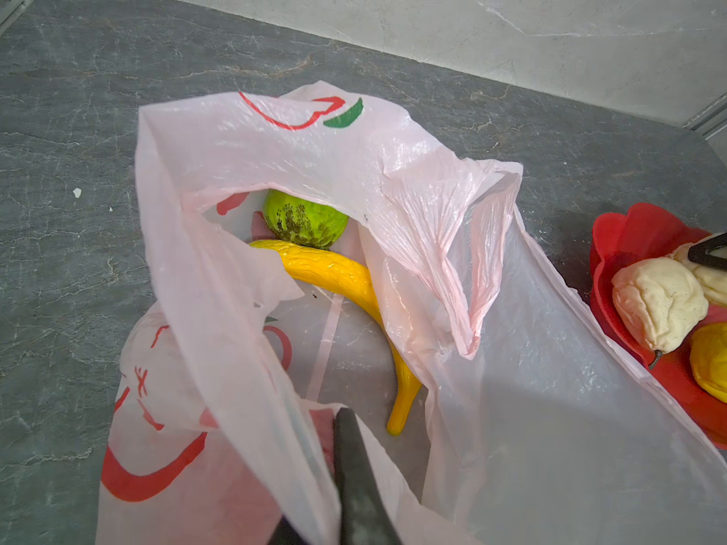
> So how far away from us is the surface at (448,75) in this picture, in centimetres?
49.5 centimetres.
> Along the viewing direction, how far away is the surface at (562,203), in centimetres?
43.3 centimetres.
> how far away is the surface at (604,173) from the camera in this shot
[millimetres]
493 millimetres.
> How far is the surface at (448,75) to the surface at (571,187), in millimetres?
246 millimetres.
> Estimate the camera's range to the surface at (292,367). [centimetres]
24.4 centimetres.
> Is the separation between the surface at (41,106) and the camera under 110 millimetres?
No.
